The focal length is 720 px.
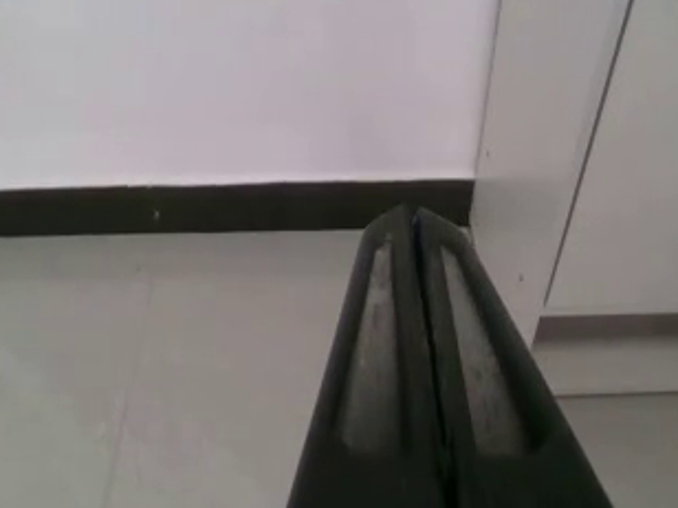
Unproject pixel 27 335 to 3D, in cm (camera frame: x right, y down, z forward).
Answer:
(-27.5, 7.2, 63.2)

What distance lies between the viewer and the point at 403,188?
2.288 feet

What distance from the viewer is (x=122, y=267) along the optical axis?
26.92 inches

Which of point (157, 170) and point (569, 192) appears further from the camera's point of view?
point (157, 170)

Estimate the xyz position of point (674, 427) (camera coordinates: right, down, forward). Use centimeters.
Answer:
(28.2, 14.6, 59.3)

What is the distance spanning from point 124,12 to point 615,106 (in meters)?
0.385

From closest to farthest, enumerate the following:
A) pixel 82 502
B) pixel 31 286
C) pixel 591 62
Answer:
pixel 591 62 < pixel 82 502 < pixel 31 286

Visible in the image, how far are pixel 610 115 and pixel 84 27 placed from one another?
0.412 m

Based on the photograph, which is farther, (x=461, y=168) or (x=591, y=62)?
(x=461, y=168)

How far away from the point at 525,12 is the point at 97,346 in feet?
1.452

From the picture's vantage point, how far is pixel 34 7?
56.7 centimetres

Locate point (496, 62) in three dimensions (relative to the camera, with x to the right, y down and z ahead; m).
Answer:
(0.130, -0.159, 0.594)

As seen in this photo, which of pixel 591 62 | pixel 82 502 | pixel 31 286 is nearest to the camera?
pixel 591 62

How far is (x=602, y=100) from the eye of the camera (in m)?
0.398

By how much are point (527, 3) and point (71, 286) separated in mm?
465

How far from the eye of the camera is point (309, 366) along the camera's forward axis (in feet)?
2.034

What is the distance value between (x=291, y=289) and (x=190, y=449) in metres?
0.180

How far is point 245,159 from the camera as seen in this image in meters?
0.670

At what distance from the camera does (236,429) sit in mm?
578

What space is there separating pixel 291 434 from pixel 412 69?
1.065ft

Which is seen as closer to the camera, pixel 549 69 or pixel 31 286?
pixel 549 69

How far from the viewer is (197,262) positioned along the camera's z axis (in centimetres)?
69.1

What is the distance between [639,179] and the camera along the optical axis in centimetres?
44.3
